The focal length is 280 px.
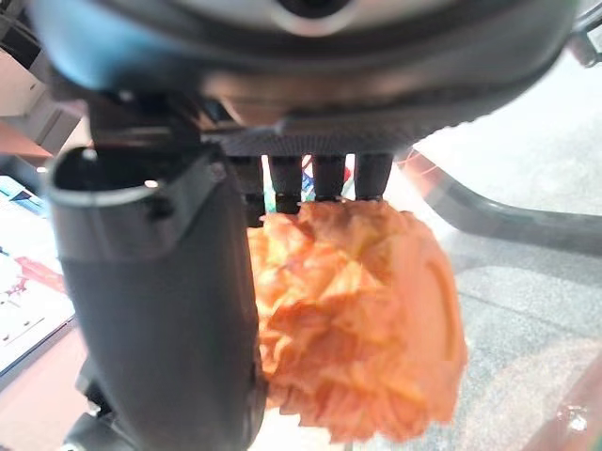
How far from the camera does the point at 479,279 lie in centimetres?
60.0

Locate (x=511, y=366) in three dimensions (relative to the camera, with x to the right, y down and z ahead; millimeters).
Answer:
(339, 214, 458)

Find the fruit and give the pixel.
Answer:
[366, 310]

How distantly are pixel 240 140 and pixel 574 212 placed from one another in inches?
27.05

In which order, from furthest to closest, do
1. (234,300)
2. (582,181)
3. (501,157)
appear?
(501,157) > (582,181) > (234,300)

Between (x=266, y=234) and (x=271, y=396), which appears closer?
(x=271, y=396)

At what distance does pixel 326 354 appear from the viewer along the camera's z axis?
0.297 ft

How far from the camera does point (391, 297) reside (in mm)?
93

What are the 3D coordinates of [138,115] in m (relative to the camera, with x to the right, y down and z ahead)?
(-0.027, -0.020, 0.048)

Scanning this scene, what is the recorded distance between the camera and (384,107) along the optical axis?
51 mm

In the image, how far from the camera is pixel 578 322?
0.425m

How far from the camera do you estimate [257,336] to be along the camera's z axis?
76mm

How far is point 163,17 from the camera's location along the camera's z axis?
0.131ft

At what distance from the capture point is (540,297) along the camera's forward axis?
0.488 metres

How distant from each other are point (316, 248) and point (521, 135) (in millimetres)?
893

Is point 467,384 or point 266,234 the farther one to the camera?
point 467,384

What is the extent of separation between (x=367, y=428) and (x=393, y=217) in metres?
0.071

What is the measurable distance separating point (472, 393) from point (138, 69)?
1.999 ft
